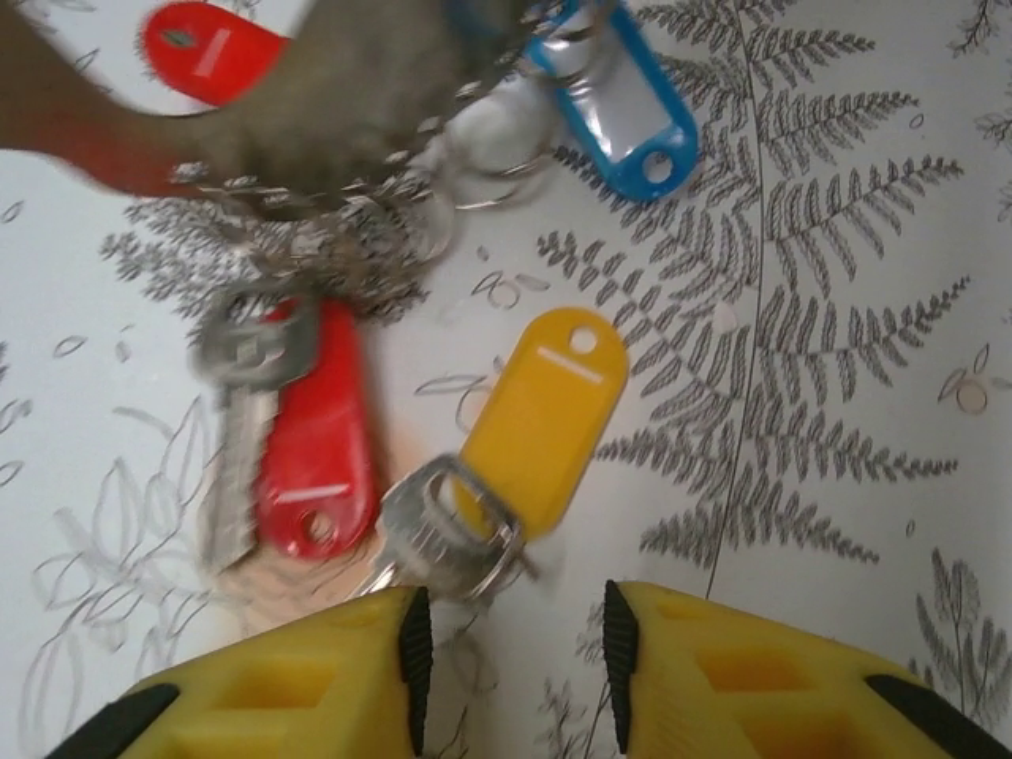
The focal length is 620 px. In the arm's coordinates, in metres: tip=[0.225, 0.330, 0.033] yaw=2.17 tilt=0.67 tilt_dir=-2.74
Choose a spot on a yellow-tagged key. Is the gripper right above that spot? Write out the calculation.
Yellow-tagged key: at (541, 415)
Going straight down, the gripper lands at: (500, 597)
Offset right in the picture ≈ 0.008 m
Offset up in the picture ≈ 0.033 m
Picture right, in the arm's axes = (cos(yaw), sin(yaw)) = (cos(2.17), sin(2.17)) = (-0.564, 0.826)
Picture up, in the arm's axes = (-sin(yaw), cos(yaw)) = (-0.826, -0.564)
Move = offset right × picture right + offset up × picture up = 0.008 × (-0.564, 0.826) + 0.033 × (-0.826, -0.564) = (-0.032, -0.012) m
Target = tip + move = (0.225, 0.330) + (-0.032, -0.012) = (0.193, 0.318) m
Distance to move = √((-0.032)² + (-0.012)²) = 0.034 m
Lined up (within 0.02 m)? 0.034 ≥ 0.02, so no
